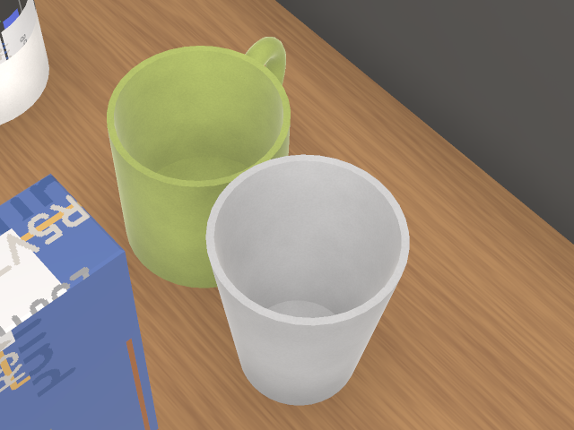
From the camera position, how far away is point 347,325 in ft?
1.187

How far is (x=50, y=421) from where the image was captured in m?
0.301

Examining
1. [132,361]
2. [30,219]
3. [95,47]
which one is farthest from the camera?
[95,47]

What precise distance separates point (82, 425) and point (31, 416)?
3.0 centimetres

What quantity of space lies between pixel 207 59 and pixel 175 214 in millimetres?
75

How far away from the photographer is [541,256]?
19.08 inches

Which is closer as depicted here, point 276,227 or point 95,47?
point 276,227

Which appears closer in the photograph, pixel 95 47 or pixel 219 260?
pixel 219 260

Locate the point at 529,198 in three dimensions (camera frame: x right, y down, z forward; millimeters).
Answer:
(118, -8, 496)

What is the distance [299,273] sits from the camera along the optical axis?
44.8 cm

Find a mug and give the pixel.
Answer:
[192,139]

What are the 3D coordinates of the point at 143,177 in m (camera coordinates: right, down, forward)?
(-0.057, -0.015, 0.409)

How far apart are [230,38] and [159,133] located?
0.336 ft

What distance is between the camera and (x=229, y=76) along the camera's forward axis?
456 mm

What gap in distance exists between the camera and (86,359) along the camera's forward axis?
0.291 metres

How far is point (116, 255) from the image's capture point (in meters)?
0.266

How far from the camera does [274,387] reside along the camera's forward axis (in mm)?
422

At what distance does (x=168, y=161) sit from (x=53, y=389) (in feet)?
0.740
